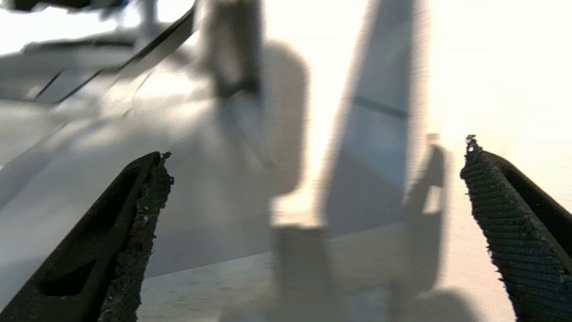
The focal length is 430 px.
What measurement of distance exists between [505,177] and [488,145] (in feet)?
0.160

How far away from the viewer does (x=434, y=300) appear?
6.41 inches

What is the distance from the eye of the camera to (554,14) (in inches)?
5.52

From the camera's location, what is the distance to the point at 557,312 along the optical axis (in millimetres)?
80

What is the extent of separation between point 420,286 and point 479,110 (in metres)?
0.067

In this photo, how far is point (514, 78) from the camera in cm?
14.4

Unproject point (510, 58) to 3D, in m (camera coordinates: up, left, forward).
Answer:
(0.033, -0.073, 0.142)

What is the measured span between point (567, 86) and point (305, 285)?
0.114 metres

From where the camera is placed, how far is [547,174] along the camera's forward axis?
0.514 ft

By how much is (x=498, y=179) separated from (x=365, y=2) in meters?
0.064

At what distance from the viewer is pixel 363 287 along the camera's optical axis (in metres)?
0.158

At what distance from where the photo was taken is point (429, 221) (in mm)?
154

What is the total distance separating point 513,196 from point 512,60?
66mm

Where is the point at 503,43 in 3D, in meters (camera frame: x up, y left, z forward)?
(0.037, -0.069, 0.140)

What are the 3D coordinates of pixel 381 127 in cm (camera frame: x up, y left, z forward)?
(1.1, -3.2, 14.5)

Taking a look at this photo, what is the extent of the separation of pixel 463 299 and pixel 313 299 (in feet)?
0.194

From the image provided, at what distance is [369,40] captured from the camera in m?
0.135

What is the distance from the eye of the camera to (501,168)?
4.20 inches
